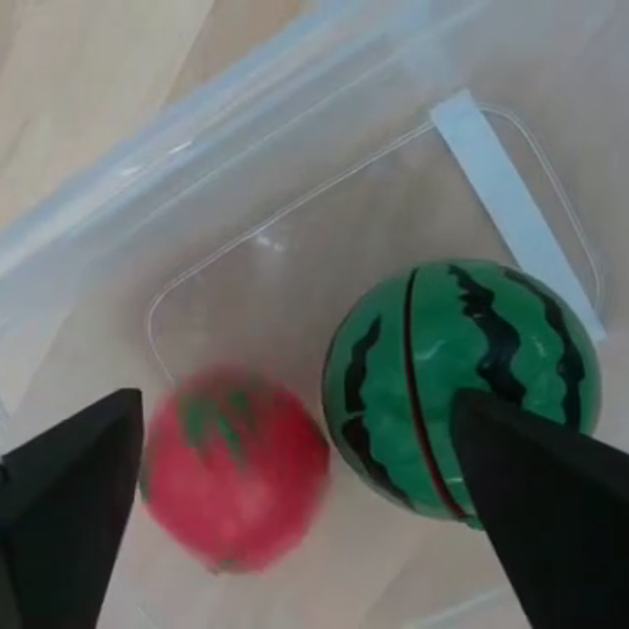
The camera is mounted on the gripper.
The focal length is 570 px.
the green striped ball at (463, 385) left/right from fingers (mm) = 31 to the right
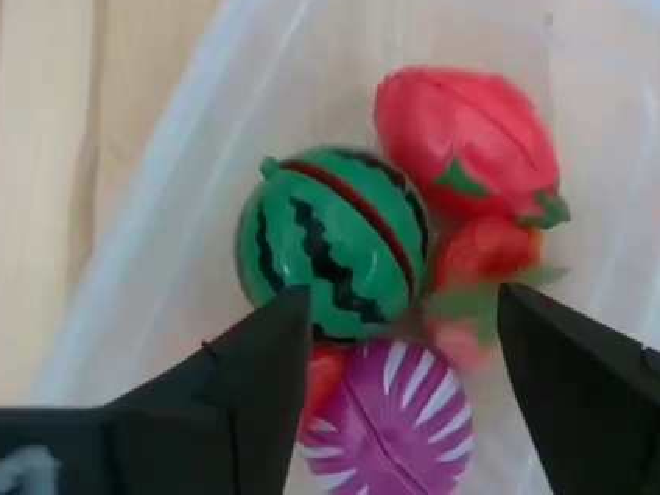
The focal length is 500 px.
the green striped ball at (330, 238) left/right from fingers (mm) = 17 to the left
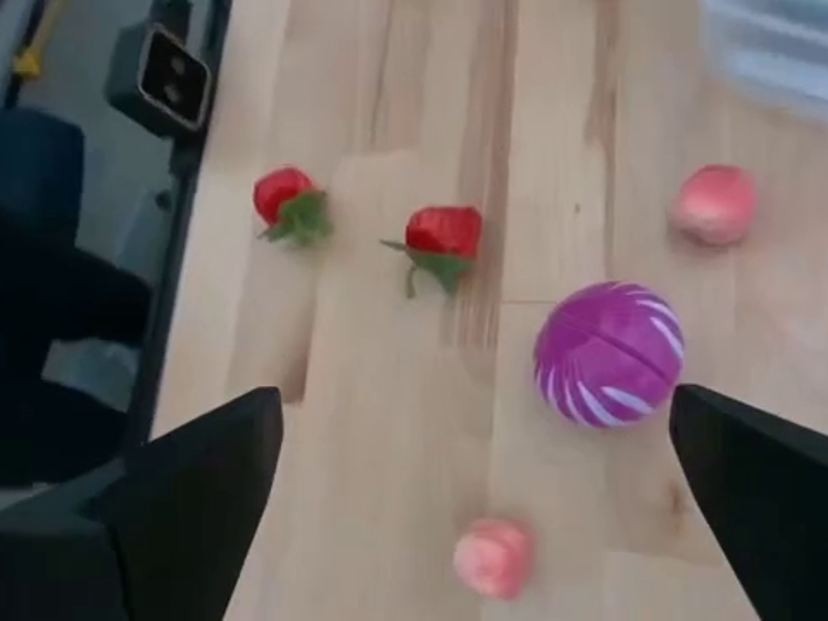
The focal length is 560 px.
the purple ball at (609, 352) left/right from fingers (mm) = 50 to the right
